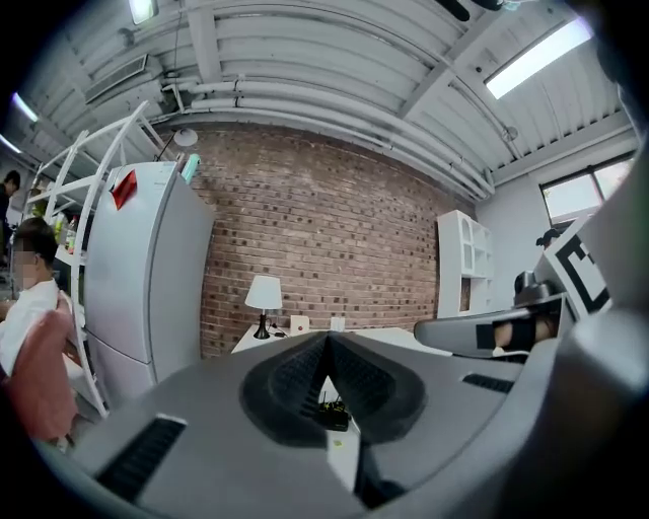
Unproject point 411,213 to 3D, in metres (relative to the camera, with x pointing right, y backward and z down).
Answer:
(0.841, -1.345, -0.454)

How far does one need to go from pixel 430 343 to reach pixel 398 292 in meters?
1.268

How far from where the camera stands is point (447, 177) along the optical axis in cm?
141.6

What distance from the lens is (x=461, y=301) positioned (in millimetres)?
1386

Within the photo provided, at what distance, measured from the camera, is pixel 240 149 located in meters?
0.986

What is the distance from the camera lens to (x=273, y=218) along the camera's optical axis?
3.349 ft

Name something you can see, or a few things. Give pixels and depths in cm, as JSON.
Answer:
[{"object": "desk", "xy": [249, 342], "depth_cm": 66.6}]

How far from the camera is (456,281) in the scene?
43.94 inches

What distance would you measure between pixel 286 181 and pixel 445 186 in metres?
1.989

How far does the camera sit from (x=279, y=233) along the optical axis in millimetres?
1024

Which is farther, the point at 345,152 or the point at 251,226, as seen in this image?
the point at 345,152

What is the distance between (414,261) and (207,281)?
5.487 feet

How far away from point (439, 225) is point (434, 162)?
681 mm

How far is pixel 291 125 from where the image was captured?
3.598ft

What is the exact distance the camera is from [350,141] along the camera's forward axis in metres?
1.250

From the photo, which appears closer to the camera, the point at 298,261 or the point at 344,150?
the point at 298,261

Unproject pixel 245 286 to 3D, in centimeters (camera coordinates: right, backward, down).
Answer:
(-52.2, -93.6, 17.6)

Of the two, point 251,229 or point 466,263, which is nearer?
point 251,229
